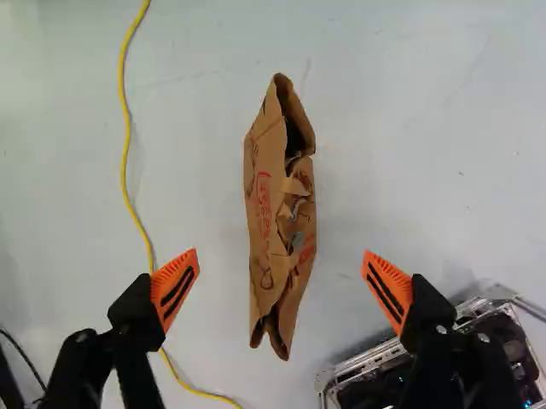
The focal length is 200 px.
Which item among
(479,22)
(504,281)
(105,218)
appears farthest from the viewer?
(105,218)

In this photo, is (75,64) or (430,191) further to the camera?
(75,64)

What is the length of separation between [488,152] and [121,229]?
3.548 feet

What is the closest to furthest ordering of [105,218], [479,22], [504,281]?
[479,22]
[504,281]
[105,218]

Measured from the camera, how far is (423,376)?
85 mm

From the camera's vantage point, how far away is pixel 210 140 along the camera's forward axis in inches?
22.99

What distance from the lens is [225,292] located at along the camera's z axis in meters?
0.643

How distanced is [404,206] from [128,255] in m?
0.862

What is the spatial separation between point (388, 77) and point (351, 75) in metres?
0.092

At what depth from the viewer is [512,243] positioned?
1.753 ft

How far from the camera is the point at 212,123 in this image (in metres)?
0.577

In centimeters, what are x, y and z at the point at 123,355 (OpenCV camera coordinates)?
(-7.3, 6.6, 9.2)

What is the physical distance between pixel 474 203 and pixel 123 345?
0.739 m

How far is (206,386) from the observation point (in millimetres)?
698

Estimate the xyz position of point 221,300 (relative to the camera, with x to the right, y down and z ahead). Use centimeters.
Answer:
(-19.2, 27.6, 64.8)

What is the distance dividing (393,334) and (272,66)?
0.838m

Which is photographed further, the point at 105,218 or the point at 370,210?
the point at 105,218

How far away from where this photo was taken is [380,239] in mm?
572

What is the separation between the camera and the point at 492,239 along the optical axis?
539 millimetres

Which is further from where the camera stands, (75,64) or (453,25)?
(75,64)

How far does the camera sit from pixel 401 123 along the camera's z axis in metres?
0.524

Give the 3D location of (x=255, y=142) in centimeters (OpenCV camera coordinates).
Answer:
(-4.4, -12.1, 34.6)

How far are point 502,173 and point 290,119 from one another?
2.003ft
